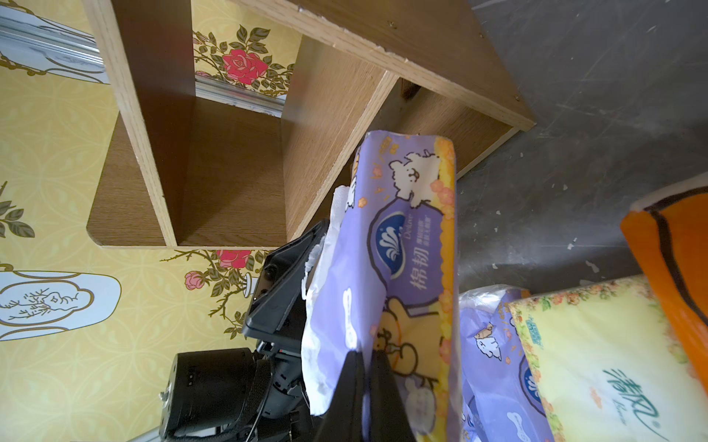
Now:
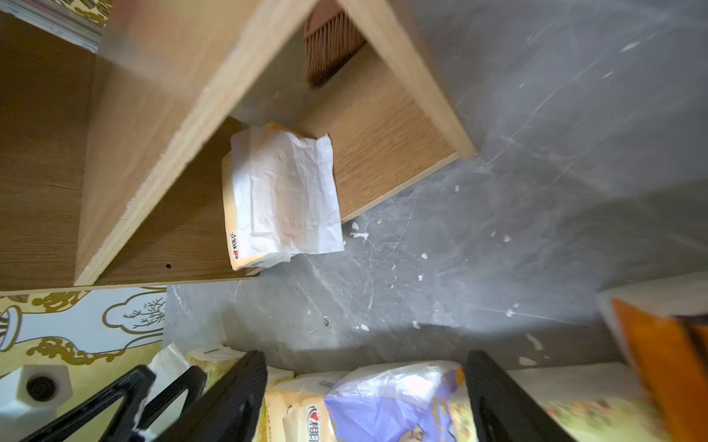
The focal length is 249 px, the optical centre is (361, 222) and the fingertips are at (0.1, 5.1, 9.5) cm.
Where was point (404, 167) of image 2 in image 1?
[475, 146]
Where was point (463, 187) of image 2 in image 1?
[527, 153]
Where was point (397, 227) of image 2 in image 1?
[476, 193]
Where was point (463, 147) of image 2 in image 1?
[518, 122]
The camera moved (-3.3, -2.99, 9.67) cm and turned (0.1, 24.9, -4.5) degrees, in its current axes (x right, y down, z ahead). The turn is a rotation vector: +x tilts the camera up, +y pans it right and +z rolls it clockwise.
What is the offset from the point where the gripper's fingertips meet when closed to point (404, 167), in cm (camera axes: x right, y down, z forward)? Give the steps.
Match in image 1: (475, 146)
Lens distortion: small
With the camera's turn undone = (475, 146) rotated by (-0.1, -24.9, 4.5) degrees = (365, 158)
Shift in x = 365 - 404 = -39 px
Pixels from centre = 365 - 361 = 4 px
Depth = (focal length · move right - pixels from centre · move ahead) / shift = (249 · (-3.3) - 4 · 9.67) / (-39) = (-821.7 - 38.68) / (-39) = -860.38 / (-39) = 22.1 cm
Right of the camera ≈ 3.8 cm
Down from the camera ≈ -4.5 cm
Offset = (right, down, depth) - fingertips = (3.8, -4.5, 22.1) - (0.1, 5.1, 9.5) = (3.7, -9.6, 12.6) cm
Between the fingers? no
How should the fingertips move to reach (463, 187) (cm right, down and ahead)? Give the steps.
Match in image 1: (527, 153)
Lens distortion: small
With the camera's turn undone = (527, 153) rotated by (-0.1, -24.9, 4.5) degrees = (403, 172)
Shift in x = 403 - 463 = -60 px
Pixels from centre = 403 - 361 = 42 px
Depth = (focal length · move right - pixels from centre · move ahead) / shift = (249 · (-3.3) - 42 · 9.67) / (-60) = (-821.7 - 406.14) / (-60) = -1227.84 / (-60) = 20.5 cm
Right of the camera ≈ 8.4 cm
Down from the camera ≈ -2.7 cm
Offset = (right, down, depth) - fingertips = (8.4, -2.7, 20.5) - (0.1, 5.1, 9.5) = (8.3, -7.8, 11.0) cm
Between the fingers? no
